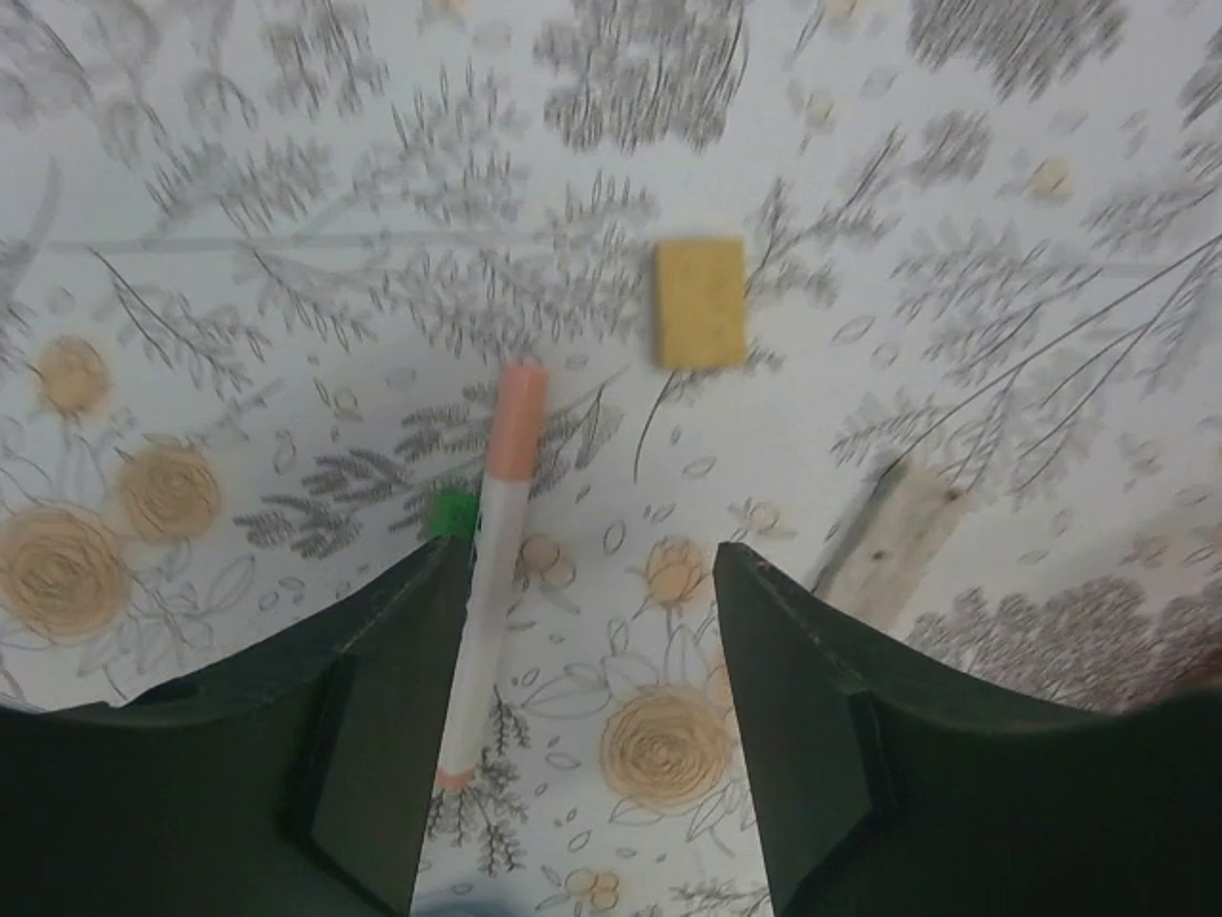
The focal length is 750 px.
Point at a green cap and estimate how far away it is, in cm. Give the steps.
Position in the image: (451, 511)
Opposite edges: (430, 508), (476, 519)
Apparent span = √((476 - 430)² + (519 - 508)²) = 47 px
Actual span ≈ 1.4 cm
Depth = focal length × actual span / apparent span = 750 × 1.4 / 47 = 22.3 cm
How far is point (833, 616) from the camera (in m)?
0.101
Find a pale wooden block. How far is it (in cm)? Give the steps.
Position in the image: (898, 541)
Opposite edges: (851, 518), (927, 565)
Apparent span = √((927 - 851)² + (565 - 518)²) = 89 px
Actual span ≈ 2.3 cm
Depth = focal length × actual span / apparent span = 750 × 2.3 / 89 = 19.4 cm
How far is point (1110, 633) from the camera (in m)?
0.220
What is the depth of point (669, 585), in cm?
21.4
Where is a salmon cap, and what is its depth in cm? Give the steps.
Position in the image: (516, 423)
Opposite edges: (508, 481), (527, 366)
Apparent span = √((527 - 508)² + (481 - 366)²) = 117 px
Actual span ≈ 3.1 cm
Depth = focal length × actual span / apparent span = 750 × 3.1 / 117 = 19.9 cm
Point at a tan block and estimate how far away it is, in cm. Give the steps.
Position in the image: (699, 300)
Opposite edges: (698, 235), (701, 369)
Apparent span = √((701 - 698)² + (369 - 235)²) = 134 px
Actual span ≈ 3.3 cm
Depth = focal length × actual span / apparent span = 750 × 3.3 / 134 = 18.5 cm
